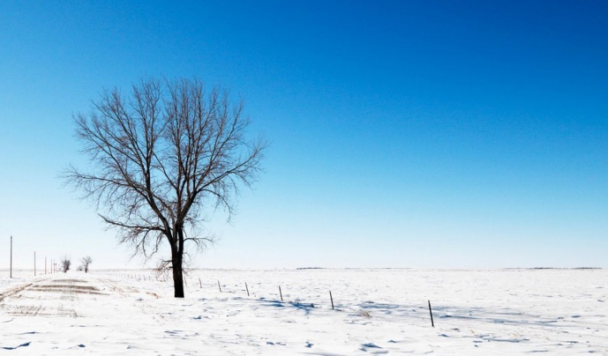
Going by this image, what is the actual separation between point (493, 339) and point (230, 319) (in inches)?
337

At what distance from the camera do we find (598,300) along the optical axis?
24.9 m

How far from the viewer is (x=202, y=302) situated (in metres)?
21.2

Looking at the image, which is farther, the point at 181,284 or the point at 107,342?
the point at 181,284

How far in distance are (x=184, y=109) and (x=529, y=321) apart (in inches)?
781

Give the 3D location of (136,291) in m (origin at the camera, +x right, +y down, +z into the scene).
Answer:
(-12.44, 8.43, 31.94)

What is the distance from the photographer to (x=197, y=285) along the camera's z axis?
3946 cm

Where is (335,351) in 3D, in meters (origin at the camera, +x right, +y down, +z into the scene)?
(0.74, 4.09, 10.22)

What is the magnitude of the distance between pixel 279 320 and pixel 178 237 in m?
10.9

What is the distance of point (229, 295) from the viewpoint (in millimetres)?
25134

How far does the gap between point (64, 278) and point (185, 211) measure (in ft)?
138

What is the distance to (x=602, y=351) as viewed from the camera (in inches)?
427

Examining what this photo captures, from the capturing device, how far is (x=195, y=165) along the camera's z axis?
24817mm

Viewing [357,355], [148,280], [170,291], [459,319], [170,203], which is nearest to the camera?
[357,355]

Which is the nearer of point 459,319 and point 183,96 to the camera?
point 459,319

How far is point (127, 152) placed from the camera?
24602mm

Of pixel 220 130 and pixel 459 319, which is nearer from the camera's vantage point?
pixel 459 319

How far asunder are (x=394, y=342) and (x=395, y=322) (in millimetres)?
3832

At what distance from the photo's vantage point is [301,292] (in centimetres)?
3042

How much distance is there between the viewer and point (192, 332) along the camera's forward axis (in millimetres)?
12328

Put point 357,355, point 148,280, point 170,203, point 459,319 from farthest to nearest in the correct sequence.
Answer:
1. point 148,280
2. point 170,203
3. point 459,319
4. point 357,355

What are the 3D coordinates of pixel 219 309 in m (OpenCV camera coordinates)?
(-3.60, 5.61, 18.33)

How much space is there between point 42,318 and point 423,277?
187 feet
